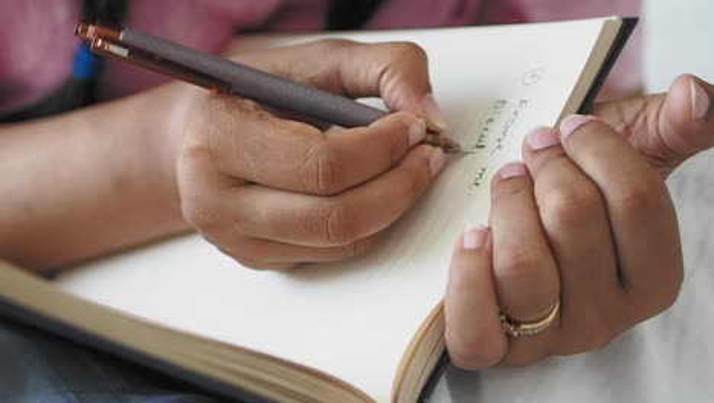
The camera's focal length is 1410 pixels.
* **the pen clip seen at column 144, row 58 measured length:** 6 cm
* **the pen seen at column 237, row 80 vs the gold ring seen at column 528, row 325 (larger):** the pen
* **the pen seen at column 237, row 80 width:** 1 cm
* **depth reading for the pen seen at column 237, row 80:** 49 cm
